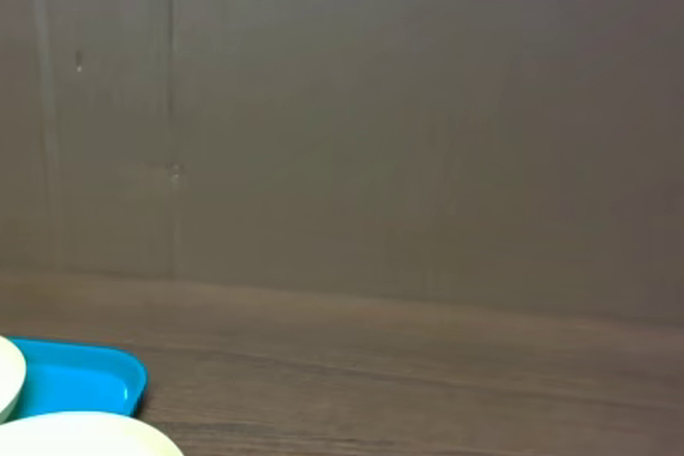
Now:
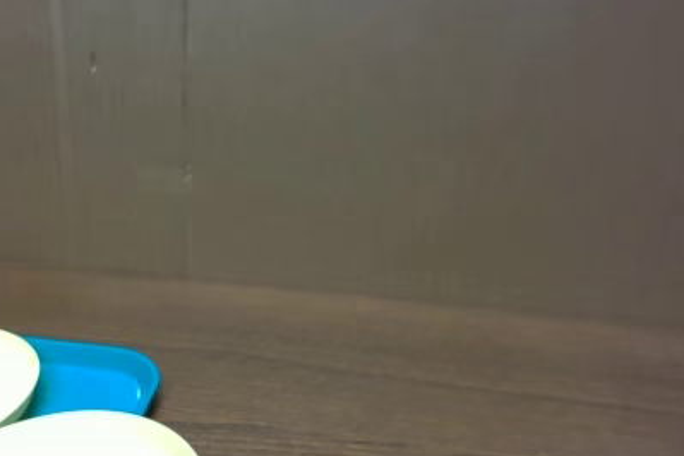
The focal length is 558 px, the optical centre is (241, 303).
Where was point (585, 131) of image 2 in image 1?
[569, 129]
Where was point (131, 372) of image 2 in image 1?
[118, 373]
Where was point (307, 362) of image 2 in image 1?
[295, 361]
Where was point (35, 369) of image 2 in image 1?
[21, 370]
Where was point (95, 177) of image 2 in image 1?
[81, 177]
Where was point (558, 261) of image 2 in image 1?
[543, 258]
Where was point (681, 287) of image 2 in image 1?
[664, 283]
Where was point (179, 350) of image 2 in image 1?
[167, 350]
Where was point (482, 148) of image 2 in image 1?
[468, 146]
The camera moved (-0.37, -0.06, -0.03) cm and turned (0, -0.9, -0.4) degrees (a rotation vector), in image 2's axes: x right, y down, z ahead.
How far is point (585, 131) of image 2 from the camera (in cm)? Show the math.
Same point in image 1: (569, 129)
Lens distortion: small
Without the rotation = (569, 129) rotated by (0, 0.9, 0.4) degrees = (582, 130)
Disparity in x = 582 - 585 = -3 px, too small to triangulate
Depth ≈ 51.1 cm
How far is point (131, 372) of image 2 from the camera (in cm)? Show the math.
Same point in image 1: (118, 373)
Lens distortion: small
Without the rotation = (118, 373) rotated by (0, 0.9, 0.4) degrees = (127, 372)
Disparity in x = 127 - 131 = -4 px, too small to triangulate
Depth ≈ 46.7 cm
